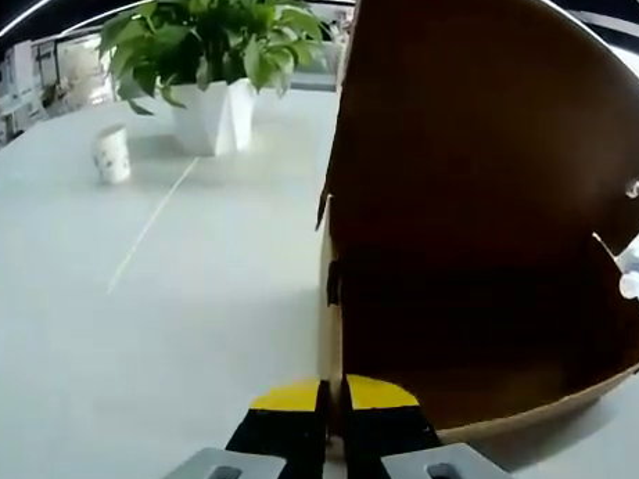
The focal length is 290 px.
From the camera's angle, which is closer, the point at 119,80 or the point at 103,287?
the point at 103,287

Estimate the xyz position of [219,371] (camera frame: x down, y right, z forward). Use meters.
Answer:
(0.095, -0.073, 0.190)

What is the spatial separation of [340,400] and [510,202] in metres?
0.182

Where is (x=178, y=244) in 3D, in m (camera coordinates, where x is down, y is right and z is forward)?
(0.004, -0.151, 0.290)

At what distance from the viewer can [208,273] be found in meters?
0.263

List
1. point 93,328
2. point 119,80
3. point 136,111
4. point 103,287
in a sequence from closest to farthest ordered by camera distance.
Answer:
point 93,328
point 103,287
point 119,80
point 136,111

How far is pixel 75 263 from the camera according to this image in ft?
0.821

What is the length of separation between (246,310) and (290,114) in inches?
22.16

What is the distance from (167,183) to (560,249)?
0.495m

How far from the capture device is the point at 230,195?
365 millimetres

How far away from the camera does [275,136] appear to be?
539 millimetres

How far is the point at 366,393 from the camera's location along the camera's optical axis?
8.8 cm

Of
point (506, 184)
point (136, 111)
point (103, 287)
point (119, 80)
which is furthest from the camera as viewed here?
point (136, 111)

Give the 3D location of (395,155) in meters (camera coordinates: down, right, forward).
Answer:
(-0.050, 0.045, 0.166)

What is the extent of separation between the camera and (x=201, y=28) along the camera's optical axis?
0.299m

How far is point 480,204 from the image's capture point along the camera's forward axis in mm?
186

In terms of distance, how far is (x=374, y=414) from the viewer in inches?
2.99

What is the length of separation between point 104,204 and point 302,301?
0.328m

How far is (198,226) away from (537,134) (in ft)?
1.097

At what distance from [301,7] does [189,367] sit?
524mm

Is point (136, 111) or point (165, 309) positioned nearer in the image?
point (165, 309)

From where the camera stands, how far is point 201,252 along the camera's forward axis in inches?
11.11
